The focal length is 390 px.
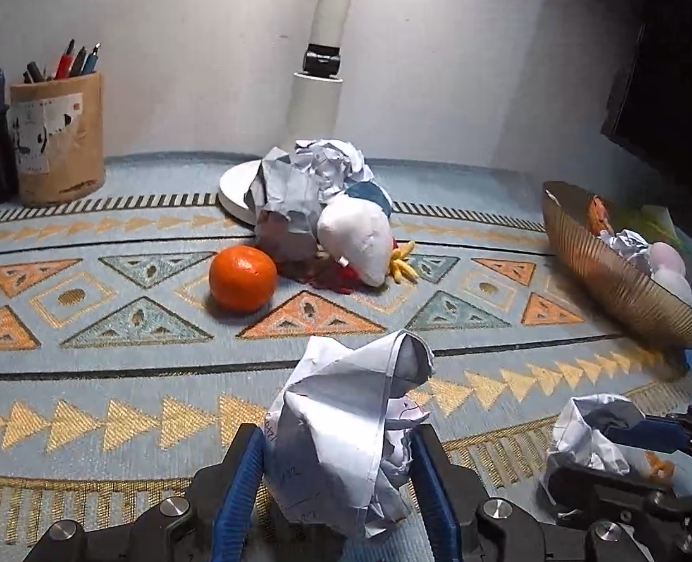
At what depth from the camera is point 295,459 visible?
9.4 centimetres

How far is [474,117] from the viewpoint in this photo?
45.8 cm

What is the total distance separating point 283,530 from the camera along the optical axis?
0.120 meters

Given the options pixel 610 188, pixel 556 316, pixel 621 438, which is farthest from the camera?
pixel 610 188

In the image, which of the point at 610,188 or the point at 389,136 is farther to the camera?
the point at 610,188

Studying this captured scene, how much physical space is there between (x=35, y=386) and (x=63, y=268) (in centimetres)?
10.6

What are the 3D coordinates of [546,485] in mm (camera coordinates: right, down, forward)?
(92, 88, 139)

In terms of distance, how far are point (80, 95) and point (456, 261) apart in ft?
1.185

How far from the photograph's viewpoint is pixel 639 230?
416mm

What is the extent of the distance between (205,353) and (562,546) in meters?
0.174

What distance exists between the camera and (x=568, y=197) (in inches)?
16.56

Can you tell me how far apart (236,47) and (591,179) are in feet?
1.891

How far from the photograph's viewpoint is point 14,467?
104 millimetres

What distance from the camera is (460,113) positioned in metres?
0.450

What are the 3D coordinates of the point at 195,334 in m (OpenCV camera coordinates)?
(-0.080, 0.027, 0.195)

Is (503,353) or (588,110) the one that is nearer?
(503,353)

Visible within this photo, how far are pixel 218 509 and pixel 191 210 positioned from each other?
285 mm

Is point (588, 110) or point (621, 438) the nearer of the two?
point (621, 438)

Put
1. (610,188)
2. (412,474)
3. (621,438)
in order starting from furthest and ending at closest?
(610,188), (621,438), (412,474)

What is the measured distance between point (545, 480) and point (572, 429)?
1.02 inches

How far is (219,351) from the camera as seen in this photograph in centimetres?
18.9

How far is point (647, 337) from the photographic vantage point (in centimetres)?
27.5

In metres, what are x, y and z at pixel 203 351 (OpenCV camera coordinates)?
(-0.073, 0.035, 0.186)
